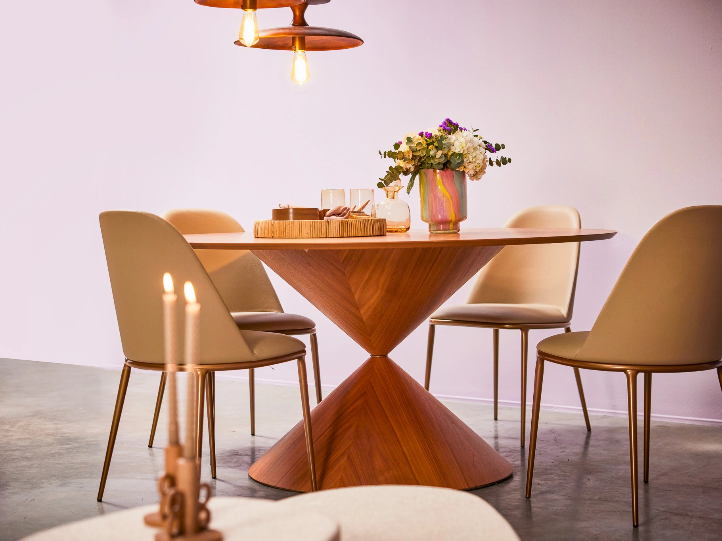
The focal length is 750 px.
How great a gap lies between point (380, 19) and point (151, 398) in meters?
2.41

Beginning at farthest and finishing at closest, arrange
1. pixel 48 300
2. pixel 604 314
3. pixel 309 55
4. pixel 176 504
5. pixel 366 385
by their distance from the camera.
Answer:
pixel 48 300
pixel 309 55
pixel 366 385
pixel 604 314
pixel 176 504

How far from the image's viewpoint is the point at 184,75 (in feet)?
15.3

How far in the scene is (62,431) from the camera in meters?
3.38

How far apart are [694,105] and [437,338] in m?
1.71

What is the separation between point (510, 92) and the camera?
149 inches

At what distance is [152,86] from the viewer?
15.7 feet

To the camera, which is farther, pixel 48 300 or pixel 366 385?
pixel 48 300

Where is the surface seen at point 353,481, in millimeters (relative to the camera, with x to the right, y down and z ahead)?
(-23, 680, 2414)

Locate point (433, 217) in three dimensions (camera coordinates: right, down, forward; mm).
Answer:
(259, -188, 2668)

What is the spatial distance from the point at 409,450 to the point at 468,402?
1545mm

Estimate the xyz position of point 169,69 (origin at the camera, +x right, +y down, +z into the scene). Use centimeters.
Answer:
(-120, -126, 472)

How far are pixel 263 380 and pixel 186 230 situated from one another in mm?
1577

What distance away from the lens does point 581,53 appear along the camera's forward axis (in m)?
3.61

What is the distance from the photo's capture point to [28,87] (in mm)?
5214

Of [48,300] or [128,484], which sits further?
[48,300]

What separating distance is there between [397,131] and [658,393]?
188cm

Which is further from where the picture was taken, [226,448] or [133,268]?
[226,448]

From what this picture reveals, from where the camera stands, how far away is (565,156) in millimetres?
3672

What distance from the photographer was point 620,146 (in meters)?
3.55

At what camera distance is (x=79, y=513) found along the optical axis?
2349 millimetres

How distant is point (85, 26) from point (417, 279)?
11.9 ft

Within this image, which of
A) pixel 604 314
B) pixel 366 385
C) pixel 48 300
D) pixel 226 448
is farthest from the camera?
pixel 48 300
